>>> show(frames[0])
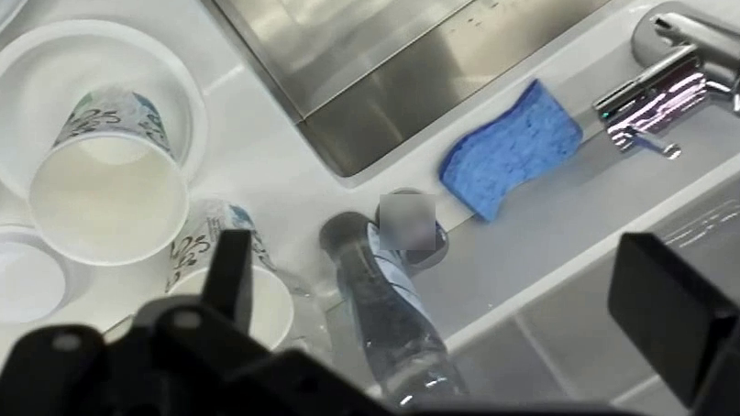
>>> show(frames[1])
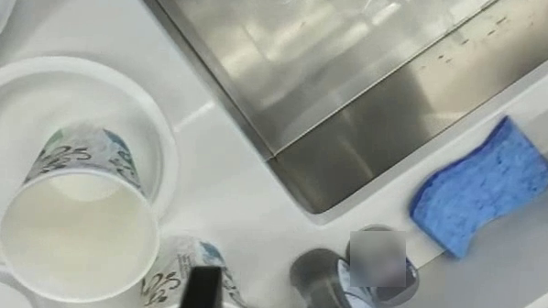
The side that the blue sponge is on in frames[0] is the right.
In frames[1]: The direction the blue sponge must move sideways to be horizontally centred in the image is left.
